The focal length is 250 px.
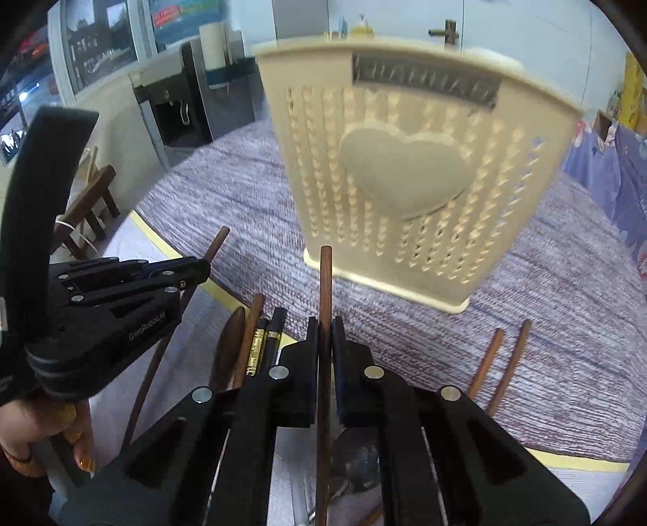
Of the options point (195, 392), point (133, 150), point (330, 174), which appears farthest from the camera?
point (133, 150)

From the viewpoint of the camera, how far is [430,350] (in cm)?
14.5

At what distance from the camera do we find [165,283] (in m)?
0.116

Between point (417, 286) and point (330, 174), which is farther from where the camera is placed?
point (417, 286)

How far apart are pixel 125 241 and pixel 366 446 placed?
327mm

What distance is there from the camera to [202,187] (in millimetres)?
283

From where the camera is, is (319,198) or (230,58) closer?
(319,198)

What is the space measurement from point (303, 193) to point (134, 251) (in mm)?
225

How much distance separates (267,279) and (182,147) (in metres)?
0.923

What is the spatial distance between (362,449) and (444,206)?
0.135 m

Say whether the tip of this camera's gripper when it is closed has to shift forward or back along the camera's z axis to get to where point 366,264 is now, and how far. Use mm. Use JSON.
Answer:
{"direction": "forward", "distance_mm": 36}

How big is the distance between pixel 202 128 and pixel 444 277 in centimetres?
89.4

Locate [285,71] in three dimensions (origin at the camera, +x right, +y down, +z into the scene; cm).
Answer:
(-1.6, -7.9, 8.0)

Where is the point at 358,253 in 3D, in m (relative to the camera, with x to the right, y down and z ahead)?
(0.022, -0.005, 0.160)

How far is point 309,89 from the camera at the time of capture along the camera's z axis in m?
0.084

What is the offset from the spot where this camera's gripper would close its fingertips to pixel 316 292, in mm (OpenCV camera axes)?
(-7, -14, 51)

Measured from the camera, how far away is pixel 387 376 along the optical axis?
7.3 cm

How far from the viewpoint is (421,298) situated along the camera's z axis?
0.539 ft

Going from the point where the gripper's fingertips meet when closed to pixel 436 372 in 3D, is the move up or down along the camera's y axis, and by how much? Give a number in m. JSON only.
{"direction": "down", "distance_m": 0.034}

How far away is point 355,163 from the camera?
0.105 metres

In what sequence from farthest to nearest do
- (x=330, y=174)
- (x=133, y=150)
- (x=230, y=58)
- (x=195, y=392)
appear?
(x=133, y=150)
(x=230, y=58)
(x=330, y=174)
(x=195, y=392)

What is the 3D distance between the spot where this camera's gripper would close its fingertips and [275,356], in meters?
0.045

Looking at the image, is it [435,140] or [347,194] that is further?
[347,194]

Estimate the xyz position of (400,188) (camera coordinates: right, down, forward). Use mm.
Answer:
(34, -33, 105)

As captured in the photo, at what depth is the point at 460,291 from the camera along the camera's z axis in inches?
5.63

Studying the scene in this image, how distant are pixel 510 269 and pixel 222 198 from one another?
306 mm

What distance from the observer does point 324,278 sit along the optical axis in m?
0.142
